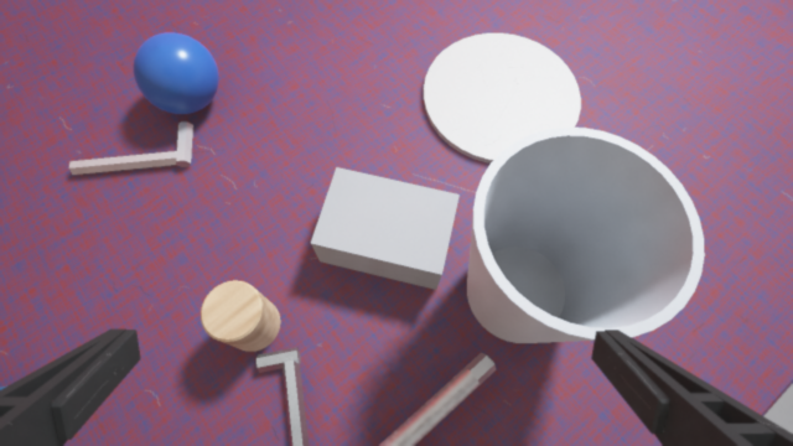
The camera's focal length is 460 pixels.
Input: to reach the hex key at [291, 390] the gripper should move how much each direction in its frame
Measure in centimetres.
Output: 3.5 left, 6.3 down and 6.9 forward
Input: how far to strafe and how far to raise or lower to aim at the ball
Measure in centimetres.
Output: 9.3 left and 6.5 up
Input: Looking down from my wrist, is the cylinder off to my left? Reply YES or NO.
Output: YES
Input: The coaster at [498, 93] or the block: which one is nearer the fingertips?
Output: block
